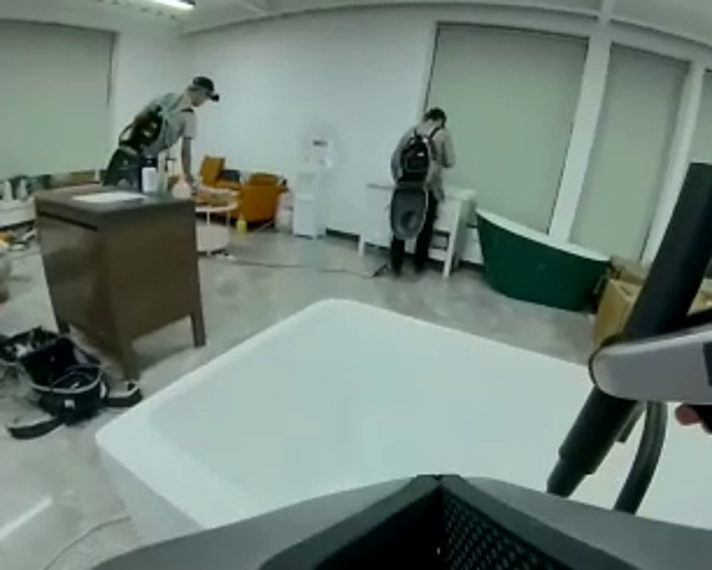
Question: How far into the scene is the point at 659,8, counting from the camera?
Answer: Its depth is about 1.95 m.

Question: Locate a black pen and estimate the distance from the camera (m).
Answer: I can't spot any black pen.

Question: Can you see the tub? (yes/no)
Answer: yes

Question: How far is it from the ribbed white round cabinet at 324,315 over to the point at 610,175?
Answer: I can't tell, because I don't see any ribbed white round cabinet.

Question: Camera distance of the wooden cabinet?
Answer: 1.35 m.

